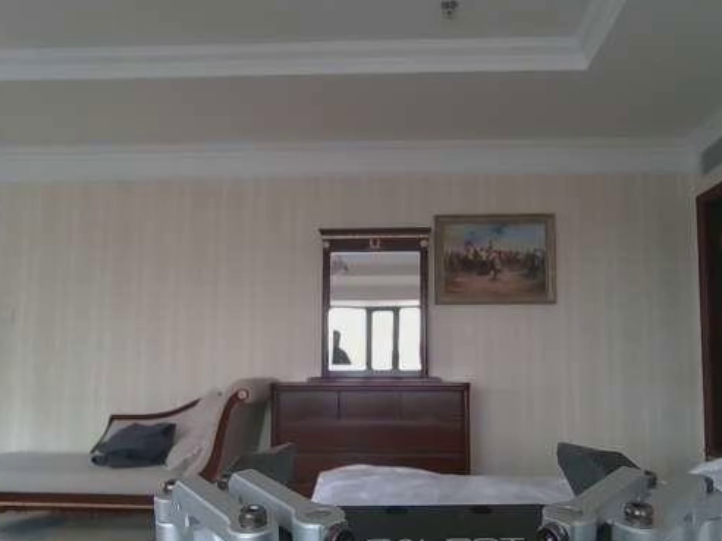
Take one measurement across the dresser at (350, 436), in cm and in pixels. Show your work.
True size ~ 113.9 cm
Edge pixels: (272, 438), (468, 435)
Size in pixels = sqrt((468 - 272)**2 + (438 - 435)**2) = 196 px
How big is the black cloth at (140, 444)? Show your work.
True size ~ 47.1 cm
Edge pixels: (94, 447), (171, 443)
Size in pixels = sqrt((171 - 94)**2 + (447 - 443)**2) = 77 px
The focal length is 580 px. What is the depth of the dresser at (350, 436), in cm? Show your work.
Distance from the camera = focal length * true size / size in pixels = 580 * 113.9 / 196 = 337.1 cm
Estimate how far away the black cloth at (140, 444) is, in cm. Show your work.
Distance from the camera = focal length * true size / size in pixels = 580 * 47.1 / 77 = 354.8 cm
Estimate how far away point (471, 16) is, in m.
2.724
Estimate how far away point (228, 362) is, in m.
3.890
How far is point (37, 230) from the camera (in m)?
4.005
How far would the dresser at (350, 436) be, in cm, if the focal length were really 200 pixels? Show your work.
Distance from the camera = focal length * true size / size in pixels = 200 * 113.9 / 196 = 116.2 cm
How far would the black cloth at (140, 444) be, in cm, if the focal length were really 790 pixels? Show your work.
Distance from the camera = focal length * true size / size in pixels = 790 * 47.1 / 77 = 483.2 cm
